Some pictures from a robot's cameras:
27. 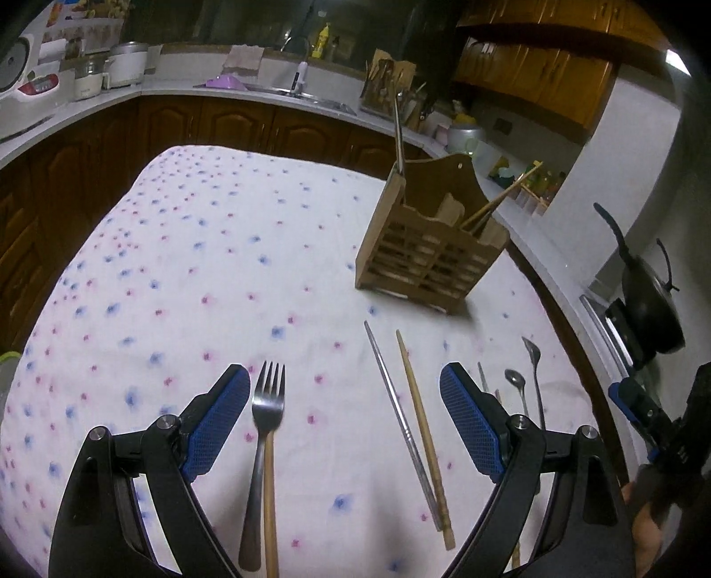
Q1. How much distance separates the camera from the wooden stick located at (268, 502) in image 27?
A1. 5.6 in

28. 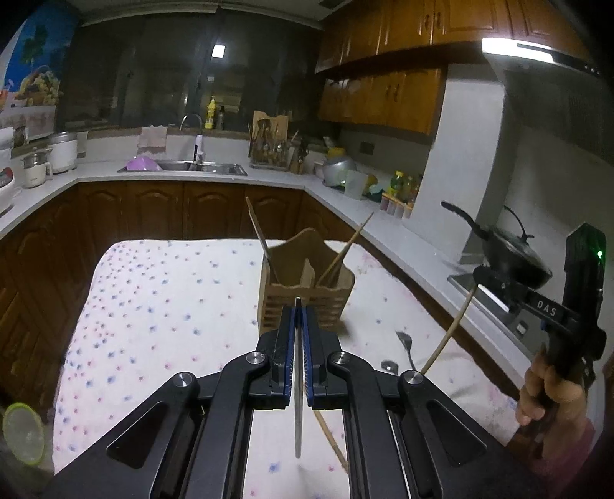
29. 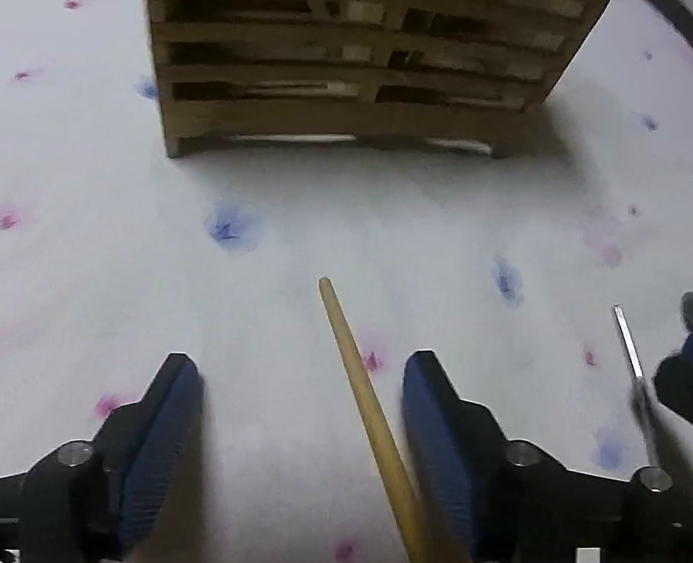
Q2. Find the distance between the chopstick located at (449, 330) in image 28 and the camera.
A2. 7.9 in

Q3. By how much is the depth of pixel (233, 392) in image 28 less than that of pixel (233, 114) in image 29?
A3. 3.4 in

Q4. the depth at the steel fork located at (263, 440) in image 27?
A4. 6.8 in

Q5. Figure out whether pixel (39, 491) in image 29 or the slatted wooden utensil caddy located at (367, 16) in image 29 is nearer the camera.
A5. Pixel (39, 491) in image 29

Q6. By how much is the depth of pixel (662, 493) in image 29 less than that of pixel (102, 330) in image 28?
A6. 9.0 in

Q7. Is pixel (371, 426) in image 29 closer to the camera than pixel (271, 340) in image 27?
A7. Yes

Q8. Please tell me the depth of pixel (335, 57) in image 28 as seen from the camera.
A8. 50.2 in

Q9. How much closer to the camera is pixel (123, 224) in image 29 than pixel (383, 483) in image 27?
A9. 1.3 in

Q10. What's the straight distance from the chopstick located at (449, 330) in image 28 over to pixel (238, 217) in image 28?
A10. 51.3 in

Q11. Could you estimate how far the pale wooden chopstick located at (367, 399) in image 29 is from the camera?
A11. 5.4 in

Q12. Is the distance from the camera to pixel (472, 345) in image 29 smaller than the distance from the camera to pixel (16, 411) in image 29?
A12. No

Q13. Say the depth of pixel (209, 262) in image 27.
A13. 10.7 in

